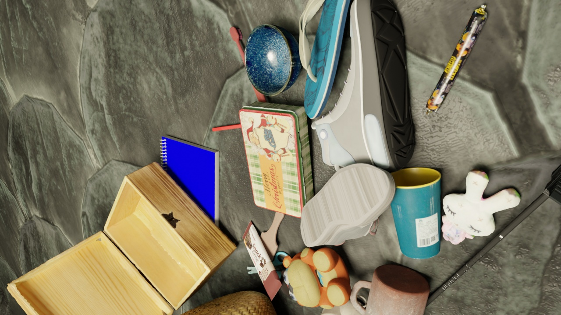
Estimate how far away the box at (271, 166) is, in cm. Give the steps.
Edge pixels: (271, 103), (284, 214)
Physical size parallel to the image plane ≈ 19.9 cm
Size in pixels = √((284 - 271)² + (214 - 103)²) = 112 px
Focal length ≈ 400 px
Distance = focal length × physical size / size in pixels = 400 × 19.9 / 112 = 71.1 cm
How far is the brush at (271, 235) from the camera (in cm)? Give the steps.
Edge pixels: (279, 212), (270, 258)
Physical size parallel to the image plane ≈ 9.6 cm
Size in pixels = √((279 - 270)² + (258 - 212)²) = 47 px
Distance = focal length × physical size / size in pixels = 400 × 9.6 / 47 = 81.7 cm
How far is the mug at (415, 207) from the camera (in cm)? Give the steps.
Edge pixels: (416, 167), (415, 258)
Physical size parallel to the image plane ≈ 13.6 cm
Size in pixels = √((416 - 415)² + (258 - 167)²) = 91 px
Distance = focal length × physical size / size in pixels = 400 × 13.6 / 91 = 59.8 cm
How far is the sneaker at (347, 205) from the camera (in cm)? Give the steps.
Edge pixels: (380, 168), (307, 247)
Physical size parallel to the image plane ≈ 16.9 cm
Size in pixels = √((380 - 307)² + (247 - 168)²) = 108 px
Distance = focal length × physical size / size in pixels = 400 × 16.9 / 108 = 62.6 cm
